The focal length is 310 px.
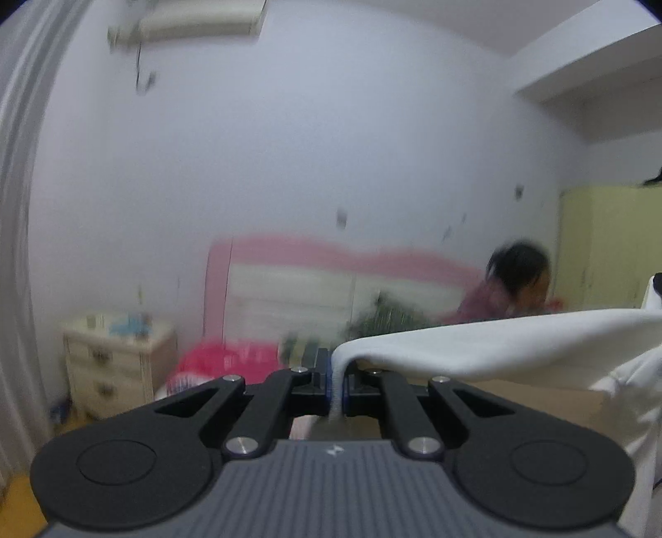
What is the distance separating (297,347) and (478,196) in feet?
4.211

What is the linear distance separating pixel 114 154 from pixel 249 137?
0.805 m

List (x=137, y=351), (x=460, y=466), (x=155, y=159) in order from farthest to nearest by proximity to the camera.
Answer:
1. (x=155, y=159)
2. (x=137, y=351)
3. (x=460, y=466)

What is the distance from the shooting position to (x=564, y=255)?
1545 mm

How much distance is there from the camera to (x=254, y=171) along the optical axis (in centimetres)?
144.5

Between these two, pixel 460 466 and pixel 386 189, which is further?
pixel 386 189

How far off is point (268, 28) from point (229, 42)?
244 millimetres

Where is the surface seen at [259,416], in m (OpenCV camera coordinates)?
(-0.019, 0.034, 0.072)

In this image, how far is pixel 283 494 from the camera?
0.155 ft

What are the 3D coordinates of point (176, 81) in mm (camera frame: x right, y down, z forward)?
(-901, -1142, 1309)

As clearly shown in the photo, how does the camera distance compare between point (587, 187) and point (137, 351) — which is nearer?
point (137, 351)

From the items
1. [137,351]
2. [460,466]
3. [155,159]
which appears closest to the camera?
[460,466]

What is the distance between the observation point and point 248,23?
121.9 cm

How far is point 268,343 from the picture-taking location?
1.488 meters

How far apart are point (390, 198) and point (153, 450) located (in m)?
1.593

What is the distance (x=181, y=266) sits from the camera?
4.748ft

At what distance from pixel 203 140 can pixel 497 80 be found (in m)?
1.882

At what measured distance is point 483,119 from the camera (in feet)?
5.048

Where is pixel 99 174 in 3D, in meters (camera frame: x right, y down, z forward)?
(-1.325, -0.607, 1.283)

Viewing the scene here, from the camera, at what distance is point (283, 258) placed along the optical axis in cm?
149.0

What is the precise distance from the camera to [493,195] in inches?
62.73

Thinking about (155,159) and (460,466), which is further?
(155,159)

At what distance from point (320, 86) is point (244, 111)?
42.9 centimetres
